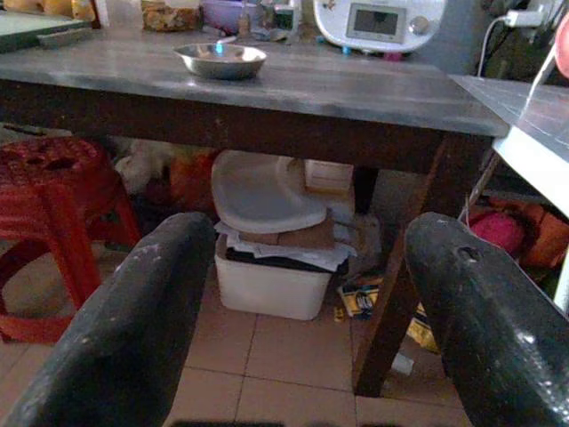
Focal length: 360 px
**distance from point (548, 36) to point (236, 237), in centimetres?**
A string stretched from point (548, 36) to point (236, 237) would measure 78.5 cm.

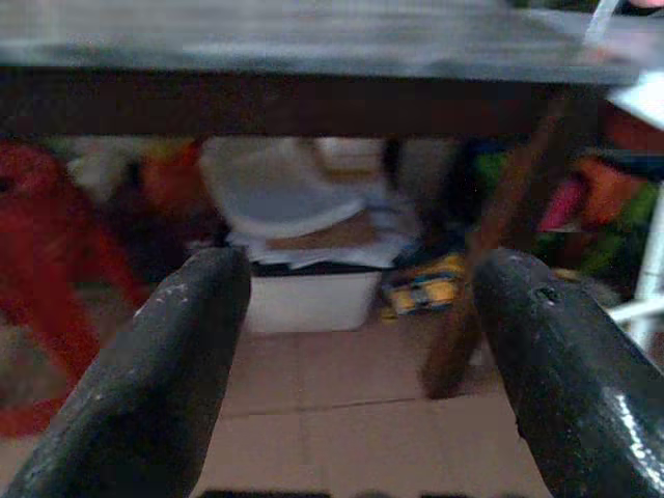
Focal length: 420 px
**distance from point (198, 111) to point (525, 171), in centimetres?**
A string stretched from point (198, 111) to point (525, 171) would measure 39.4 cm.

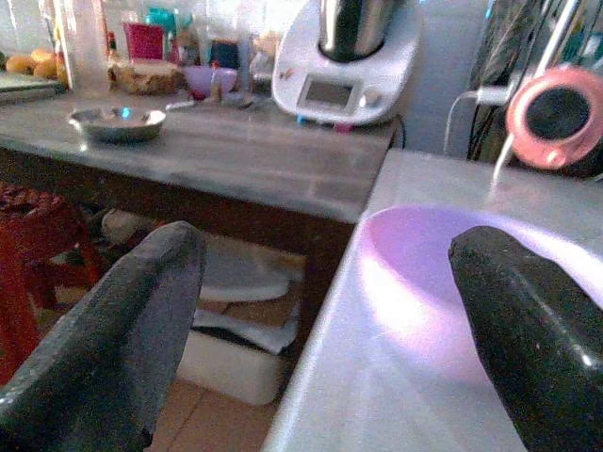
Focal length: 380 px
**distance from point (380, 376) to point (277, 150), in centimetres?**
A string stretched from point (380, 376) to point (277, 150) would measure 45.6 cm.

